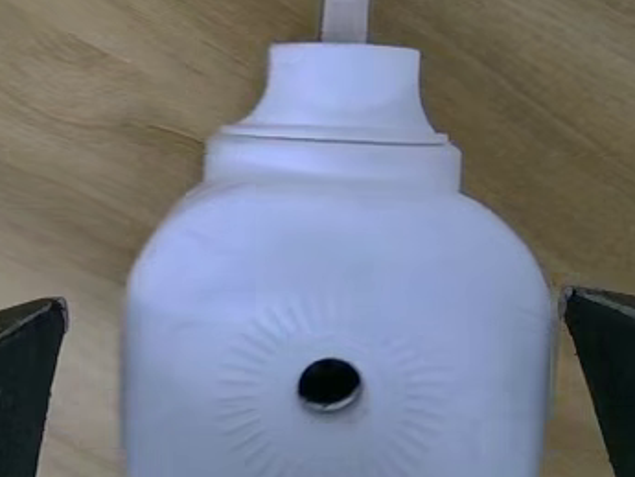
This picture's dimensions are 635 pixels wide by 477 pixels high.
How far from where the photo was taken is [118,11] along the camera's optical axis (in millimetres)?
116

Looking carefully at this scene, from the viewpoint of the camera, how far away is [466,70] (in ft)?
0.400

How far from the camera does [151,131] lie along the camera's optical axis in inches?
4.78

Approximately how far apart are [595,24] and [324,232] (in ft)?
0.223

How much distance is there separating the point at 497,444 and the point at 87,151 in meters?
0.080

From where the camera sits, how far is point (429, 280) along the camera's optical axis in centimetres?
8.7

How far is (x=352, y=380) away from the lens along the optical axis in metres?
0.089

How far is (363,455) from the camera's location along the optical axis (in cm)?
8.8

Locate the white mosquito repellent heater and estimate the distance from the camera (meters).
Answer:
(339, 391), 0.089 meters

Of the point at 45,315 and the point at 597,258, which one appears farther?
the point at 597,258

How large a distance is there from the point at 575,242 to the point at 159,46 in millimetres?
80

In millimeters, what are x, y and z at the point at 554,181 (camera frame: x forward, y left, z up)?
(128, -41, 10)

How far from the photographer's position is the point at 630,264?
0.132 meters

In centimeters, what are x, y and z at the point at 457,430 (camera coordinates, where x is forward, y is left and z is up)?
(8.8, -1.7, -2.3)

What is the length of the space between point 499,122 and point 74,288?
0.262 feet

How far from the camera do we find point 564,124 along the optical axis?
126mm

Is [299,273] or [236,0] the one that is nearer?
[299,273]
